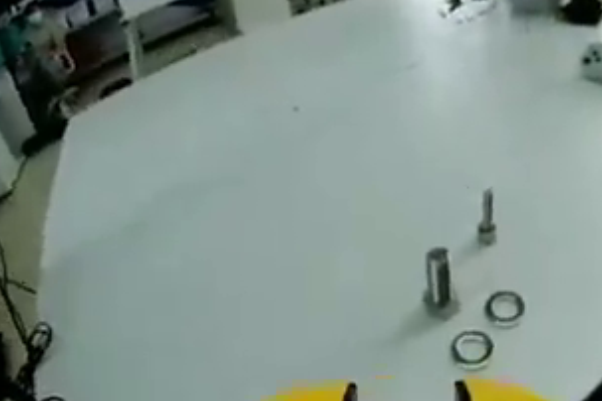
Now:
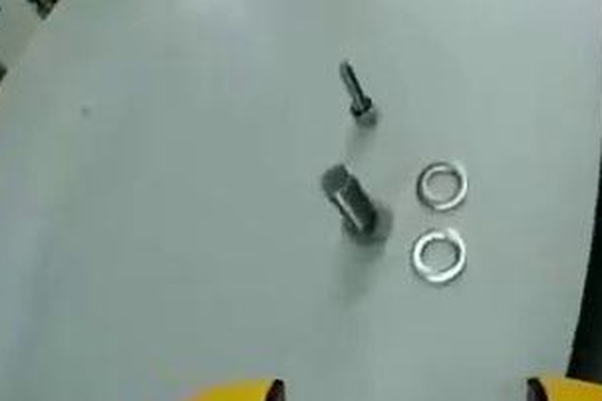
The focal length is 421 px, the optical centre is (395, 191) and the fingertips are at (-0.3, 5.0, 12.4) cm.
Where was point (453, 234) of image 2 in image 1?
[492, 342]
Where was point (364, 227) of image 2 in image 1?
[438, 301]
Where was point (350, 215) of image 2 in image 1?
[433, 287]
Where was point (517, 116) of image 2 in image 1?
[588, 292]
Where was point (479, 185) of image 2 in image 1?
[532, 322]
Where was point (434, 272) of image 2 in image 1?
[464, 359]
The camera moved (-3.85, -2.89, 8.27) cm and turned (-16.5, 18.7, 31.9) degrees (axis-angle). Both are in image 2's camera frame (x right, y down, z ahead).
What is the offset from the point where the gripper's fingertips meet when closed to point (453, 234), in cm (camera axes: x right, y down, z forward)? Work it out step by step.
Same point in image 1: (492, 342)
Lens distortion: too large to triangulate
Estimated depth ≈ 27.3 cm
Right of the camera = (x - centre x) × depth / focal length = (453 - 395) × 27.3 / 421 = 3.8 cm
Down from the camera = (y - centre y) × depth / focal length = (234 - 191) × 27.3 / 421 = 2.8 cm
From the fingertips = (right, down, depth) - fingertips = (3.8, 2.8, 27.3) - (-0.3, 5.0, 12.4) = (4.1, -2.2, 14.9) cm
If I closed now, would that point be between the fingertips? no
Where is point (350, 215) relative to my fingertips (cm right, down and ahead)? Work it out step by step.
Same point in image 1: (433, 287)
Lens distortion: small
Corrected for the turn = (433, 287) rotated by (16.5, -18.7, -31.9) degrees = (312, 173)
Shift in y = 173 - 215 = -42 px
Pixels from centre = 173 - 191 = -18 px
Depth = (focal length × move down - pixels from centre × move ahead) / shift = (421 × (-2.89) - (-18) × 8.27) / (-42) = (-1216.69 - (-148.86)) / (-42) = -1067.83 / (-42) = 25.4 cm
Right of the camera = (x - centre x) × depth / focal length = (350 - 395) × 25.4 / 421 = -2.7 cm
Down from the camera = (y - centre y) × depth / focal length = (215 - 191) × 25.4 / 421 = 1.4 cm
From the fingertips = (right, down, depth) - fingertips = (-2.7, 1.4, 25.4) - (-0.3, 5.0, 12.4) = (-2.4, -3.6, 13.0) cm
If I closed now, would that point be between the fingertips? no
